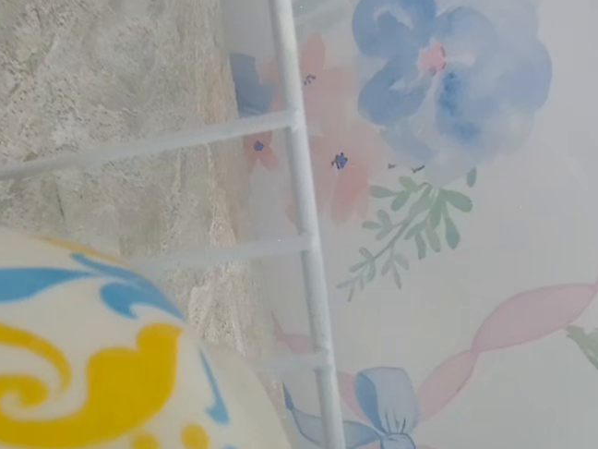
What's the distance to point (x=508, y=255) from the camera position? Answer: 511 mm
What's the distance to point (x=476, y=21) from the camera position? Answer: 484 mm
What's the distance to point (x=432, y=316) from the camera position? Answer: 533 mm
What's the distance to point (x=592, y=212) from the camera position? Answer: 492 mm
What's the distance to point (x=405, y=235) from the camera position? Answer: 526 mm
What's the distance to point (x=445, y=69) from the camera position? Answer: 495 mm
